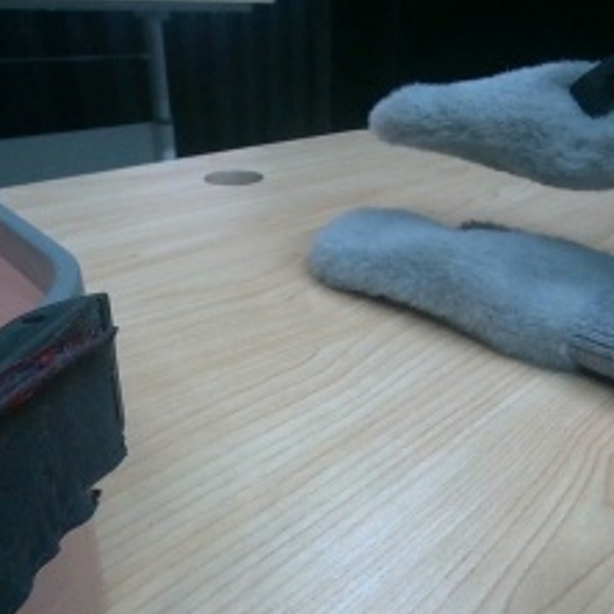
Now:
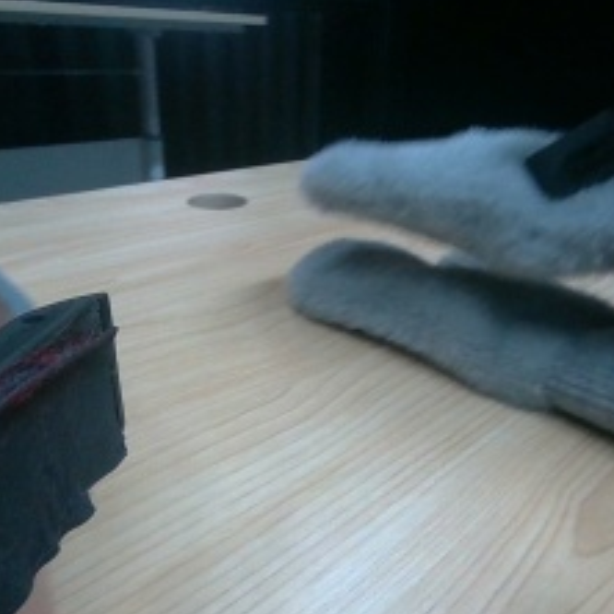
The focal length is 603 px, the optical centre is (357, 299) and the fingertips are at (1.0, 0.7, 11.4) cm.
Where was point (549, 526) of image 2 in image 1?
[578, 479]
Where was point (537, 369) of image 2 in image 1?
[562, 328]
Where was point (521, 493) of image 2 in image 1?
[550, 448]
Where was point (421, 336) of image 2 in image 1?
[445, 299]
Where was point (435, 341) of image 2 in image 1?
[459, 304]
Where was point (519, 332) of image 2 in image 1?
[544, 293]
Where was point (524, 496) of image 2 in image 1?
[552, 451]
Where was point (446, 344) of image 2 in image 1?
[470, 307]
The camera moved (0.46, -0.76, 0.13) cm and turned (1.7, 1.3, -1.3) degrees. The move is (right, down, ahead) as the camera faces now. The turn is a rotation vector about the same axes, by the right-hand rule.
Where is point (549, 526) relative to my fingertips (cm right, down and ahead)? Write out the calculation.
Same point in image 1: (578, 479)
Lens distortion: small
With the camera's turn undone = (578, 479) rotated by (-1.7, -1.3, 1.3) degrees = (560, 502)
Disparity in y = 502 - 526 = -24 px
Pixels from centre = 502 - 299 = 203 px
Depth = (focal length * move down - pixels from centre * move ahead) / disparity = (603 * (-0.76) - 203 * 0.13) / (-24) = (-458.28 - 26.39) / (-24) = -484.67 / (-24) = 20.2 cm
Right of the camera = (x - centre x) * depth / focal length = (549 - 357) * 20.2 / 603 = 6.4 cm
Down from the camera = (y - centre y) * depth / focal length = (526 - 299) * 20.2 / 603 = 7.6 cm
Offset = (right, down, depth) - fingertips = (6.4, 7.6, 20.2) - (1.0, 0.7, 11.4) = (5.4, 6.9, 8.8) cm
Between the fingers? no
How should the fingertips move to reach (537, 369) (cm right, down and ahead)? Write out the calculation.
Same point in image 1: (562, 328)
Lens distortion: small
With the camera's turn undone = (562, 328) rotated by (-1.7, -1.3, 1.3) degrees = (546, 350)
Disparity in y = 350 - 369 = -19 px
Pixels from centre = 350 - 299 = 51 px
Depth = (focal length * move down - pixels from centre * move ahead) / disparity = (603 * (-0.76) - 51 * 0.13) / (-19) = (-458.28 - 6.63) / (-19) = -464.91 / (-19) = 24.5 cm
Right of the camera = (x - centre x) * depth / focal length = (537 - 357) * 24.5 / 603 = 7.3 cm
Down from the camera = (y - centre y) * depth / focal length = (369 - 299) * 24.5 / 603 = 2.8 cm
Offset = (right, down, depth) - fingertips = (7.3, 2.8, 24.5) - (1.0, 0.7, 11.4) = (6.3, 2.1, 13.1) cm
Between the fingers? no
